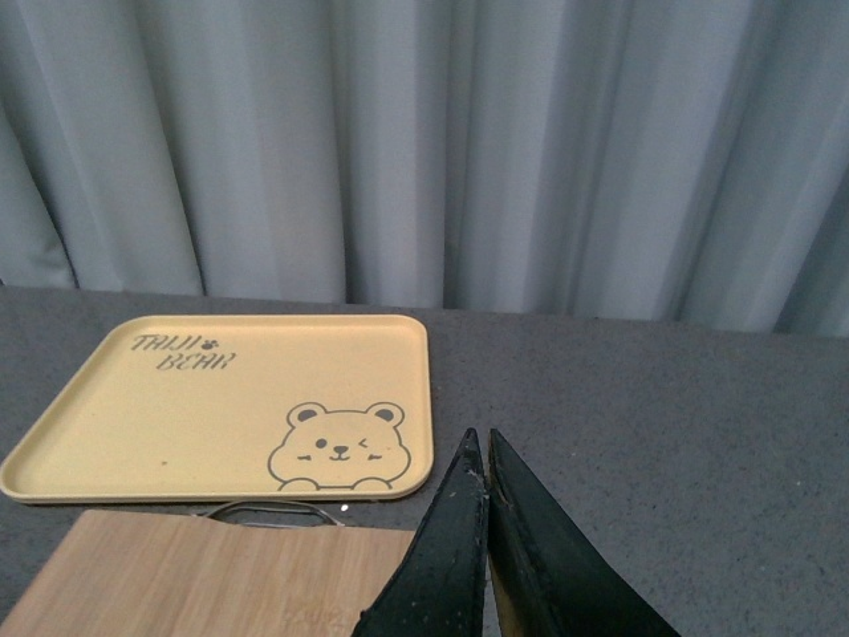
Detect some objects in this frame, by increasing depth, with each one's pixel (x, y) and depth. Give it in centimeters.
- wooden cutting board: [113, 573], 30.5 cm
- yellow bear tray: [177, 408], 44.7 cm
- gray curtain: [654, 159], 50.3 cm

